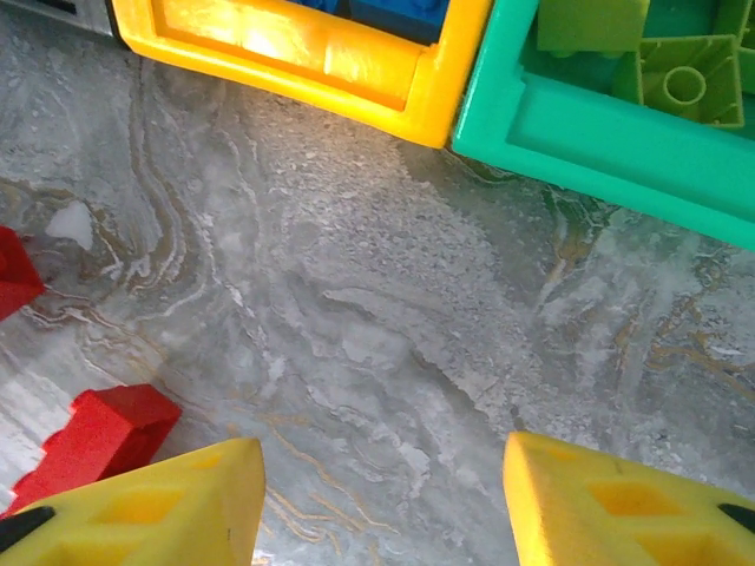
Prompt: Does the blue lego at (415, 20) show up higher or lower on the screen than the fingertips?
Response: The blue lego at (415, 20) is higher in the camera image.

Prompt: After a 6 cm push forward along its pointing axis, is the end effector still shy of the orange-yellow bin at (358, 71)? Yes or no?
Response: Yes

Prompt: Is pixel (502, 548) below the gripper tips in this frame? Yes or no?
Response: Yes.

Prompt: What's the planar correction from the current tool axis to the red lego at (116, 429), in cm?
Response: Go 8.3 cm left and 3.1 cm down.

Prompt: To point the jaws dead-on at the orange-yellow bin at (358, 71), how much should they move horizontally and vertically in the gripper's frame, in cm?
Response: Go 0.7 cm left and 7.1 cm up.

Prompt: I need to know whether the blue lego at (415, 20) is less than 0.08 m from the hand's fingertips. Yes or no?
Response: No

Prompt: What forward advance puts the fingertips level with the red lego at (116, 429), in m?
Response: 0.041 m ahead.

